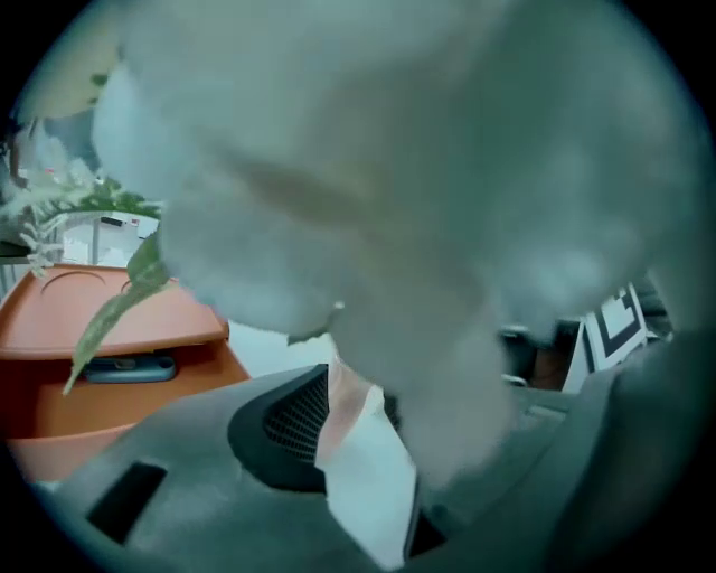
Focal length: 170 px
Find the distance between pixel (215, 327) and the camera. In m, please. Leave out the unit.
0.146
